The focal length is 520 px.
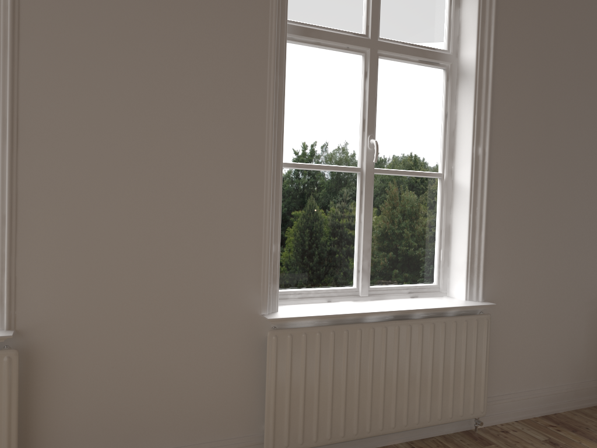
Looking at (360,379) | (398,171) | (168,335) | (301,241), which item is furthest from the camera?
(398,171)

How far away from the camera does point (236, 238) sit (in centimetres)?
215

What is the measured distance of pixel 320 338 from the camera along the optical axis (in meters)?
2.24

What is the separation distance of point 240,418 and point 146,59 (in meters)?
1.51

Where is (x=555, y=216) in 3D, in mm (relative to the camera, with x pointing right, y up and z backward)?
(1447, 41, -2906)

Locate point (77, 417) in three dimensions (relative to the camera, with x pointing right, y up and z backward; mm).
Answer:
(-825, -723, -1929)

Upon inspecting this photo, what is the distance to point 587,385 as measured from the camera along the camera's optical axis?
121 inches

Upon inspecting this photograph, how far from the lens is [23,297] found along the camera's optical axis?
6.03 feet

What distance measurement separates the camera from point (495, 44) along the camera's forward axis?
105 inches

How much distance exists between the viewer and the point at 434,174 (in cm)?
278

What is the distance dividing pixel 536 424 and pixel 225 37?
2.52 m

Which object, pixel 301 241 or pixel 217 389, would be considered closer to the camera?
pixel 217 389

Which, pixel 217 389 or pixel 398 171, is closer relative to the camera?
pixel 217 389

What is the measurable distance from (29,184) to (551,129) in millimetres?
2599

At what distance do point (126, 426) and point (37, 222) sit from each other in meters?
0.85

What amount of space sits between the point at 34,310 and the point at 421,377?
1713mm

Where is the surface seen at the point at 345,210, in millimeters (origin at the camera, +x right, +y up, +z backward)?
(235, 69, -2592)

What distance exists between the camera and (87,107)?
74.6 inches

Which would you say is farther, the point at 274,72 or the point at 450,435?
the point at 450,435

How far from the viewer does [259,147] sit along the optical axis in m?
2.17

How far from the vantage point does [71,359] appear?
1911mm

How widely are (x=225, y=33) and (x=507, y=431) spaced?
2.38m

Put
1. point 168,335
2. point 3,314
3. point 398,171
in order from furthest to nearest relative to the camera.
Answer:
point 398,171 > point 168,335 > point 3,314
